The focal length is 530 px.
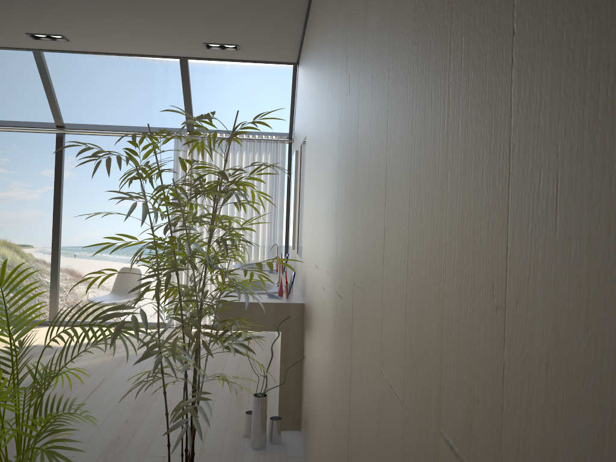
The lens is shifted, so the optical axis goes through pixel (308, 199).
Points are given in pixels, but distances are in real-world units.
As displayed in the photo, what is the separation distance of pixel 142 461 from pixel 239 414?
31.0 inches

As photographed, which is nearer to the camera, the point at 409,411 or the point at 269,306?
the point at 409,411

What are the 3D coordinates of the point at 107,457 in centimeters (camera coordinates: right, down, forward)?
(-106, 137, 282)

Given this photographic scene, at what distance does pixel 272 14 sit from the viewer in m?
3.88

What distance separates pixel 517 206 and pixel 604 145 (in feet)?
0.44

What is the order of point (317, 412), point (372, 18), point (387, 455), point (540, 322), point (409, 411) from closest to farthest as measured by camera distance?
point (540, 322), point (409, 411), point (387, 455), point (372, 18), point (317, 412)

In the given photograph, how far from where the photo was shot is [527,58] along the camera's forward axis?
0.49 metres

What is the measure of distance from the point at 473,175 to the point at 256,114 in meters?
15.7

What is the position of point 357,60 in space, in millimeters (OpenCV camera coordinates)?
(138, -389, 1496)

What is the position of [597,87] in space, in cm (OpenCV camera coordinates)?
(21, -8, 38)

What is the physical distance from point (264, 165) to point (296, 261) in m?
2.19

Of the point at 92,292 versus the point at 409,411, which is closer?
the point at 409,411

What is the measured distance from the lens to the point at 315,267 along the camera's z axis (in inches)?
101

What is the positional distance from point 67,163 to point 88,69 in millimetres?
2755

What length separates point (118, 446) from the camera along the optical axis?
2948mm

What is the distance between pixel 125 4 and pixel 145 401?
2.77m

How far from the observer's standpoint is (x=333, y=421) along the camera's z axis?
1721 millimetres

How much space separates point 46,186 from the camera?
1466cm

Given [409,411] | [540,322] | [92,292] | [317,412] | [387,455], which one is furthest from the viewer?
[92,292]

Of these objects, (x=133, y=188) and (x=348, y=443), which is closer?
(x=348, y=443)

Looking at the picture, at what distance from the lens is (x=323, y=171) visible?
91.4 inches

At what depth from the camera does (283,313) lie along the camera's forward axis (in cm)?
323

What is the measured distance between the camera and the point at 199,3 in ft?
12.2
